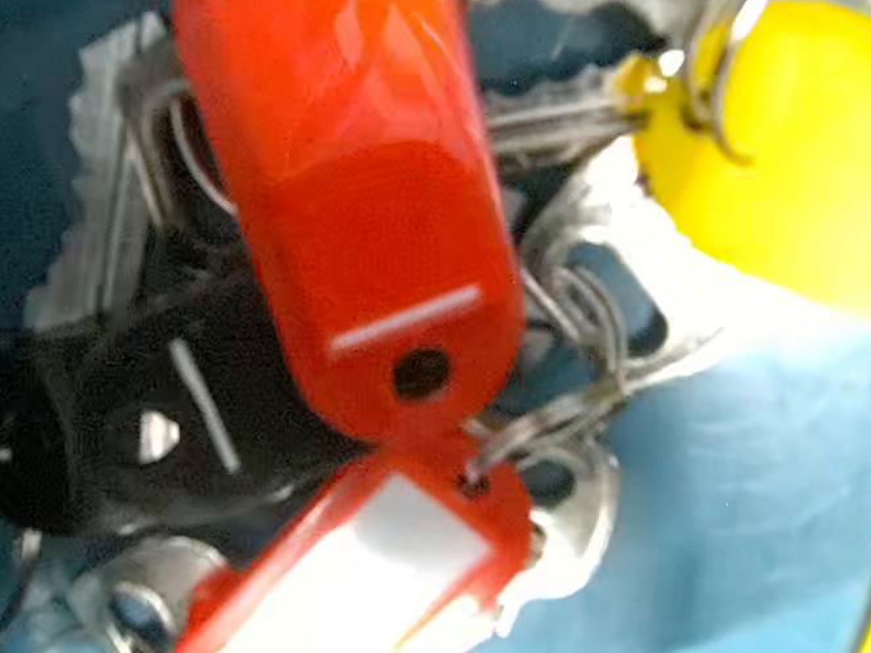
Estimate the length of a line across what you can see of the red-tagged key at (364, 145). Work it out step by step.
Actual span ≈ 2.1 cm
Opposite edges: (228, 191), (479, 107)
Apparent span = √((479 − 228)² + (191 − 107)²) = 265 px
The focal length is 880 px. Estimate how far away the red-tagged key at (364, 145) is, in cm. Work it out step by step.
Distance = focal length × actual span ÷ apparent span = 880 × 2.1 ÷ 265 = 7.0 cm
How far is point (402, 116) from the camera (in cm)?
6.8
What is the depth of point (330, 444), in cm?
8.3
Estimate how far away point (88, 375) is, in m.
0.083
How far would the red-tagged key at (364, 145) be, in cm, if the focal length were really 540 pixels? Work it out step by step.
Distance = focal length × actual span ÷ apparent span = 540 × 2.1 ÷ 265 = 4.3 cm
